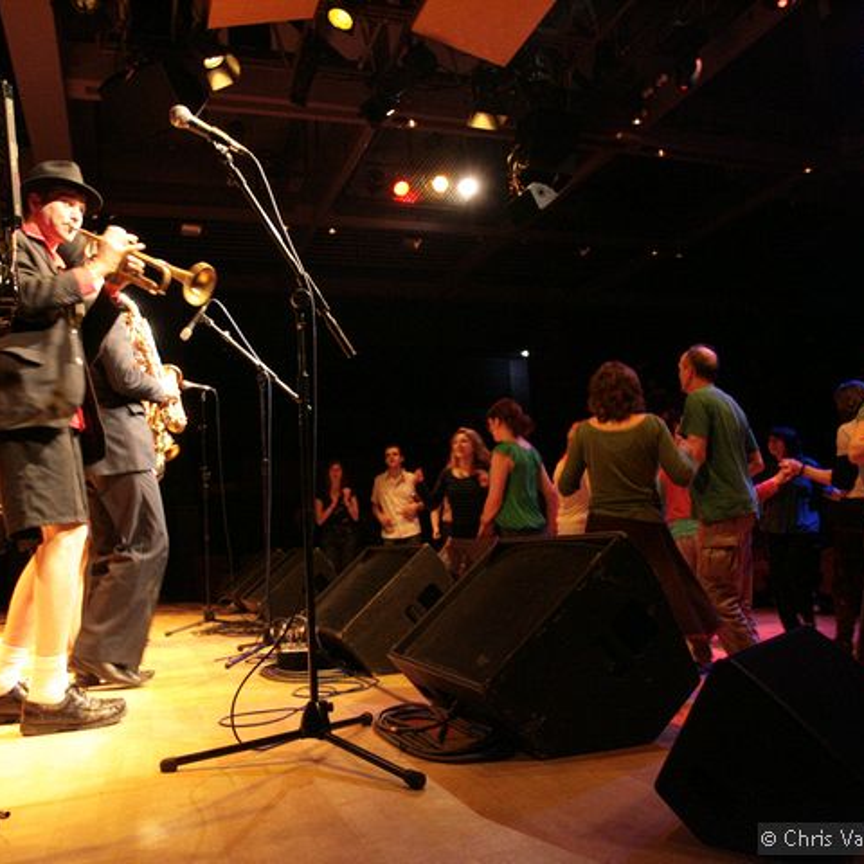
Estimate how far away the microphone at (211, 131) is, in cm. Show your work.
Edges: (169, 111), (248, 151)
Real span across the view ≈ 30.2 cm
Span in the image = sqrt((248 - 169)^2 + (151 - 111)^2) = 89 px
Focal length ≈ 760 px
Depth = focal length * real span / span in the image = 760 * 30.2 / 89 = 257.9 cm
